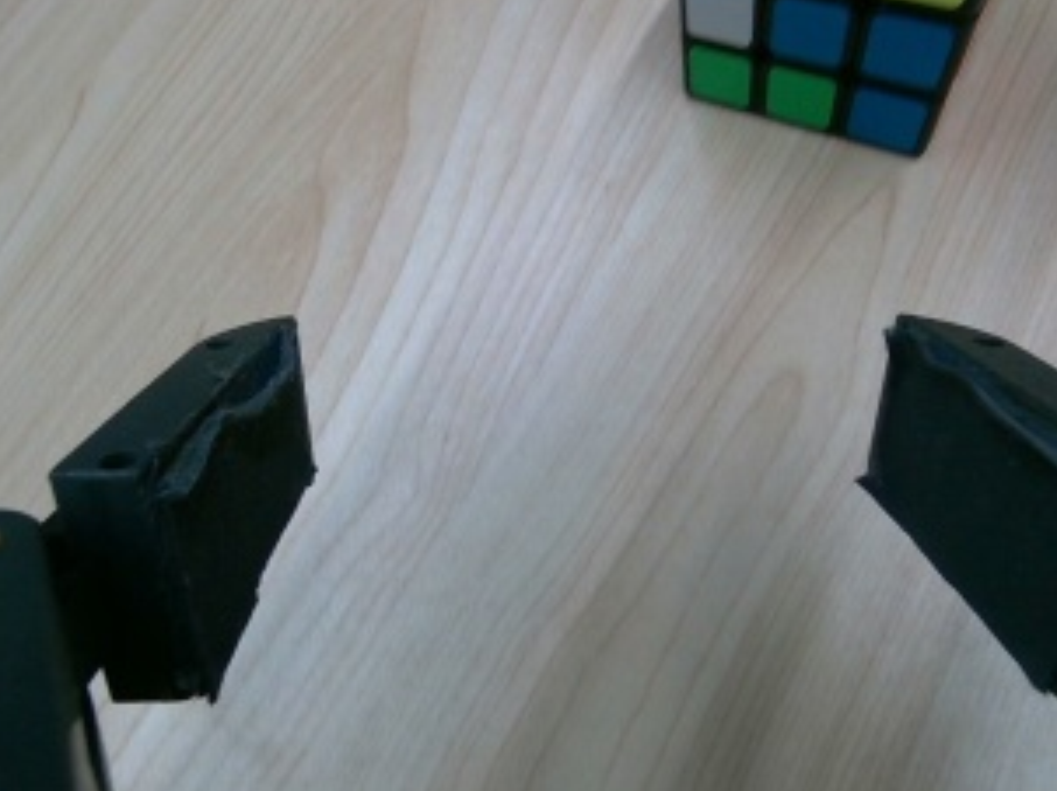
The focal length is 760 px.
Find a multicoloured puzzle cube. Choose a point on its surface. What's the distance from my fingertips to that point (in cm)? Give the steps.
Where the fingertips would meet: pixel (607, 395), depth ~ 11.2 cm
Multicoloured puzzle cube: pixel (824, 40), depth ~ 15.0 cm
Ahead = object depth - fingertip depth = 15.0 - 11.2 = 3.8 cm
Right of the fingertips ~ 4.7 cm
Down from the fingertips ~ -7.0 cm
Total distance = sqrt(ahead**2 + right**2 + down**2) = sqrt(3.8**2 + 4.7**2 + (-7.0)**2) = 9.2 cm
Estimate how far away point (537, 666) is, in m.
0.14
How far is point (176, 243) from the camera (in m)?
0.20
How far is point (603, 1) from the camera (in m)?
0.20
